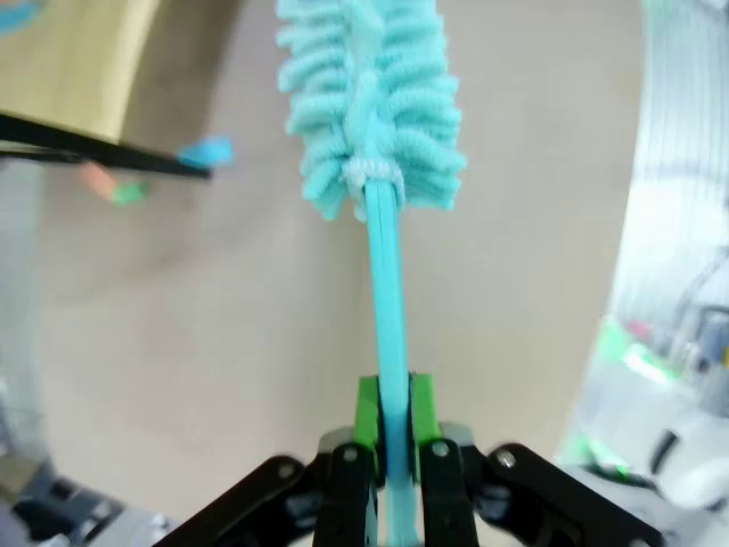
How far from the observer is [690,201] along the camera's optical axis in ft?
1.65

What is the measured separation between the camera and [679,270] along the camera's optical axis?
1.711ft

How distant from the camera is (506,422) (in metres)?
0.39

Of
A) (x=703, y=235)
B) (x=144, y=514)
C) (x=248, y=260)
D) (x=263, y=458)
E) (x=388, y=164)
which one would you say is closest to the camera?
(x=388, y=164)

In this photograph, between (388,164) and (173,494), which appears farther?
(173,494)

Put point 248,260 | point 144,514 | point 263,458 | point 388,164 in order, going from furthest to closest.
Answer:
point 144,514 → point 263,458 → point 248,260 → point 388,164

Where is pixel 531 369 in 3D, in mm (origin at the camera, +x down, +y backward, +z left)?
(79, -384, -156)

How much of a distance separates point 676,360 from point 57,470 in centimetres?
90.4

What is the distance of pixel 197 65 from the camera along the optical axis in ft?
1.03

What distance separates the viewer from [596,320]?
0.38 meters

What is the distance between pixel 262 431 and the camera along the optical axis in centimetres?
38.4

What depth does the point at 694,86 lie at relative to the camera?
471 mm

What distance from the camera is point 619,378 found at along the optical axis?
491 mm

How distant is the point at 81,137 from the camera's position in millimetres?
144

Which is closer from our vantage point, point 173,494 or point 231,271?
point 231,271

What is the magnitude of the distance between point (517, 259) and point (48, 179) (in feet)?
1.58

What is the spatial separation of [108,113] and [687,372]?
787mm

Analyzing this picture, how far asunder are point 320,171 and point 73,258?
1.165ft

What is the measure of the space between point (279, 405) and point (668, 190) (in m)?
0.61

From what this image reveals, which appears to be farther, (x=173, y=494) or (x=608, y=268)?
(x=173, y=494)

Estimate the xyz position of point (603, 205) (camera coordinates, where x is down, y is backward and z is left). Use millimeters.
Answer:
(-83, -356, -225)

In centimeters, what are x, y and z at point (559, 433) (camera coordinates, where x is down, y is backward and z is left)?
(15.6, -40.1, -20.3)

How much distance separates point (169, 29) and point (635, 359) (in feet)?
2.29
